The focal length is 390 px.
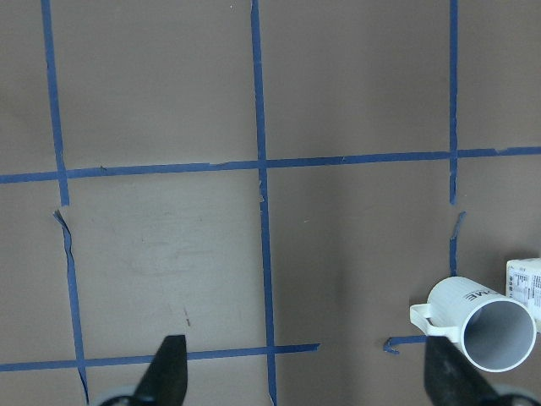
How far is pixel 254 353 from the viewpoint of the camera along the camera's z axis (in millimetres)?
502

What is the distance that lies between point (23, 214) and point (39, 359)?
184 millimetres

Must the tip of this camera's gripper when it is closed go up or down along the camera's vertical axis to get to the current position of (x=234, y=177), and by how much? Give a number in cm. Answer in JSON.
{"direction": "up", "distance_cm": 9.1}

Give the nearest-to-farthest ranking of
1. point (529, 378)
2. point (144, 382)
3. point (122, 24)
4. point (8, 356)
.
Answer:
point (144, 382), point (122, 24), point (8, 356), point (529, 378)

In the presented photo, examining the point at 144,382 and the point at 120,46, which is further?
the point at 120,46

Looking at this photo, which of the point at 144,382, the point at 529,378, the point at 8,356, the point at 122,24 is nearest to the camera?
the point at 144,382

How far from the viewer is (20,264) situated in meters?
0.476

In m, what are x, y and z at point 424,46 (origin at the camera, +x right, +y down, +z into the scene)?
(0.185, -0.192, 0.476)

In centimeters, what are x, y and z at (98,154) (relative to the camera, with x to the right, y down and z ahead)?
(-20.8, -6.0, 46.8)

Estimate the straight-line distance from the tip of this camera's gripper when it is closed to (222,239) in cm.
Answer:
33.5

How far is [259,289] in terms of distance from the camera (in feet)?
1.623

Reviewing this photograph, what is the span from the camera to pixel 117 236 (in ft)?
1.571

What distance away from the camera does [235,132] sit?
0.474 metres

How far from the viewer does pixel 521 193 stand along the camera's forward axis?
50.1cm

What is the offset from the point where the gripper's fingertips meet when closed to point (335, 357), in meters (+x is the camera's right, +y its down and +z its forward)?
(0.068, 0.141, 0.348)

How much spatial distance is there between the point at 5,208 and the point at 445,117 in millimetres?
547

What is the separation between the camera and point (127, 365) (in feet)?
1.627

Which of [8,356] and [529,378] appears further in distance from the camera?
[529,378]

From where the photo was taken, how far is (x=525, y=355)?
421 millimetres

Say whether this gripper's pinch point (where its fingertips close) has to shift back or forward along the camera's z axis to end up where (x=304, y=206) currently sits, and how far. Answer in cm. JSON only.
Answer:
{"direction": "forward", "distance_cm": 32.7}

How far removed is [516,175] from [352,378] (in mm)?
336

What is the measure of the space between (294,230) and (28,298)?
1.110ft

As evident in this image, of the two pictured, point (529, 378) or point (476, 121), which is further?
point (529, 378)

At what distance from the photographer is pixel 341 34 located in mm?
469

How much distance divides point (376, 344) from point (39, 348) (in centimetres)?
42.7

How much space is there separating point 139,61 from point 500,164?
46.2 centimetres

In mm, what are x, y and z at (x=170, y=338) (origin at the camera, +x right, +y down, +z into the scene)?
(-37, 48, 140)
